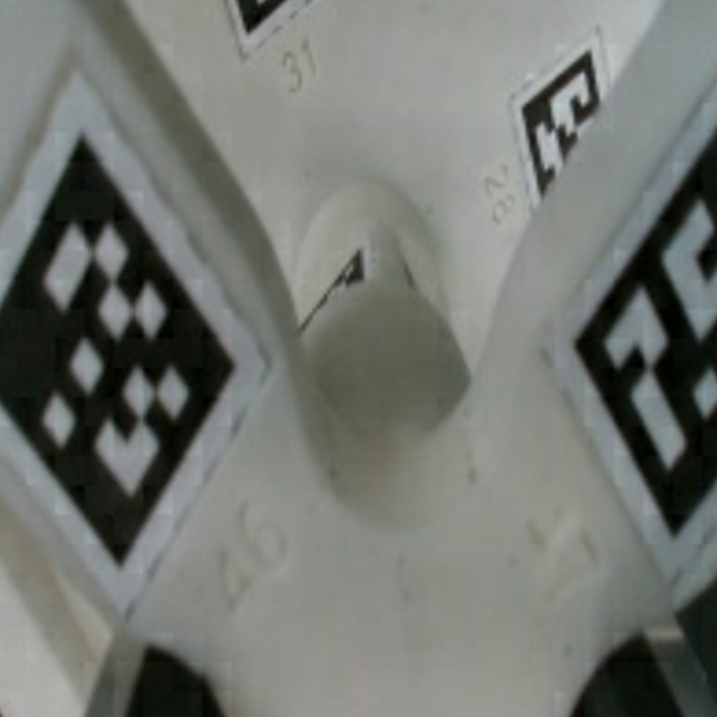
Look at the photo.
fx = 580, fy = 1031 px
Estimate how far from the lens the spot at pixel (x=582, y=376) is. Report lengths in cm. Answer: Roughly 6.2 cm from the viewpoint.
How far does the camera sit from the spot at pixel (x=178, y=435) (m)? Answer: I'd estimate 0.063 m.
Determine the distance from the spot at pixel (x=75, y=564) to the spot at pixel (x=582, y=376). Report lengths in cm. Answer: Close to 5.7 cm.
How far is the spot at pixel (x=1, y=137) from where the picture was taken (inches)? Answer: Its depth is about 2.2 in.
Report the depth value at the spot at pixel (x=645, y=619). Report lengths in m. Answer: It's about 0.070 m away.
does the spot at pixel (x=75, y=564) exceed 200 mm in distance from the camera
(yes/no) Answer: no
